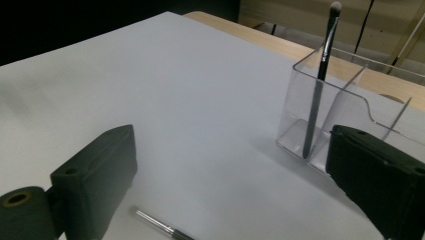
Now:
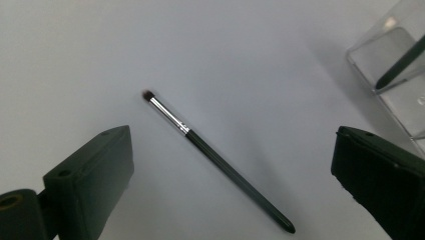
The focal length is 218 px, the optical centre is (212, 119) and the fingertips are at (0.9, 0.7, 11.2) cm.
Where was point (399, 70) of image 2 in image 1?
[310, 141]
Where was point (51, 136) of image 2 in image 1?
out of view
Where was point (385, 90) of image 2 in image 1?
[310, 157]
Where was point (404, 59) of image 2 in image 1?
[308, 133]
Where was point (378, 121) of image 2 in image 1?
[317, 181]
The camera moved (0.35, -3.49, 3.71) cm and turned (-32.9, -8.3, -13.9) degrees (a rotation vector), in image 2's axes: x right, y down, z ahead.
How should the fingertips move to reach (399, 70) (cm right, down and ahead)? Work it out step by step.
Match in image 1: (310, 141)
Lens distortion: small
With the camera's turn undone = (310, 141) rotated by (32.9, 8.3, 13.9) degrees = (369, 38)
Shift in y = 38 - 70 = -32 px
Pixels from centre = 38 - 119 = -81 px
Depth = (focal length · move down - pixels from centre · move ahead) / shift = (218 · (-3.49) - (-81) · 3.71) / (-32) = (-760.82 - (-300.51)) / (-32) = -460.31 / (-32) = 14.4 cm
Right of the camera ≈ 12.5 cm
Down from the camera ≈ -3.3 cm
Offset = (right, down, depth) - fingertips = (12.5, -3.3, 14.4) - (0.9, 0.7, 11.2) = (11.6, -4.0, 3.2) cm
Between the fingers? no
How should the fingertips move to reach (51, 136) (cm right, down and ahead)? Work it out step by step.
Match in image 1: out of view, so can't triangulate
Estimated depth ≈ 17.6 cm
Right of the camera = (x - centre x) · depth / focal length = (51 - 212) · 17.6 / 218 = -13.0 cm
Down from the camera = (y - centre y) · depth / focal length = (136 - 119) · 17.6 / 218 = 1.4 cm
Offset = (right, down, depth) - fingertips = (-13.0, 1.4, 17.6) - (0.9, 0.7, 11.2) = (-13.9, 0.7, 6.4) cm
Between the fingers? no
